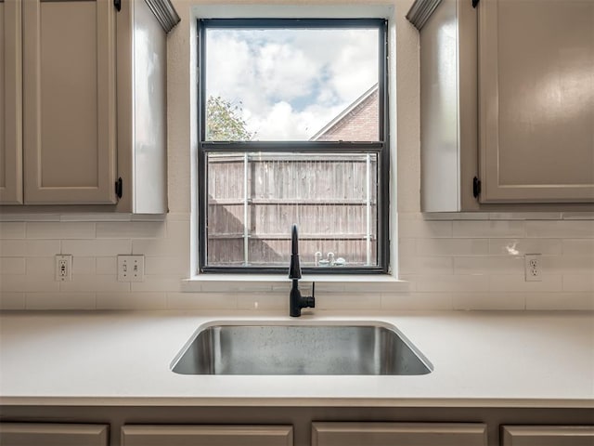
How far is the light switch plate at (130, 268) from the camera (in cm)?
162.5
